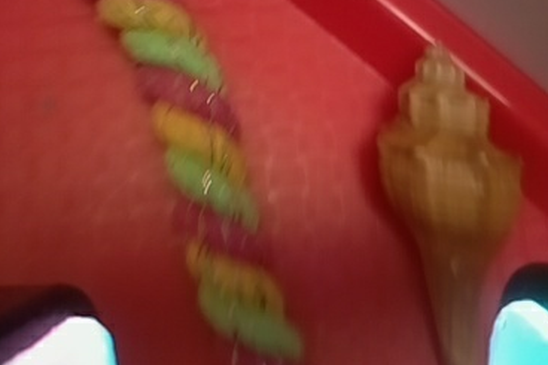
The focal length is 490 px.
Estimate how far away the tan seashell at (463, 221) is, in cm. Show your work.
Real size ≈ 2.5 cm
Edges: (413, 238), (519, 204)
Size in pixels = √((519 - 413)² + (238 - 204)²) = 111 px
Depth = focal length × real size / size in pixels = 490 × 2.5 / 111 = 11.0 cm
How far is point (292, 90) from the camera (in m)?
0.130
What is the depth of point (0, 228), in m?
0.115
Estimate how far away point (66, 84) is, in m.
0.122
